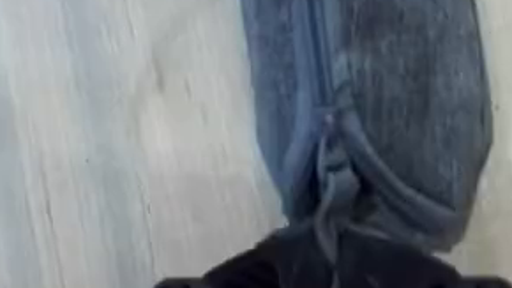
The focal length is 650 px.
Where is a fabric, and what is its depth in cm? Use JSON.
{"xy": [369, 85], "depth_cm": 19.3}
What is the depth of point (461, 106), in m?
0.222
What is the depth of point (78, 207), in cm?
28.4
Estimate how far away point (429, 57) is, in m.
0.203
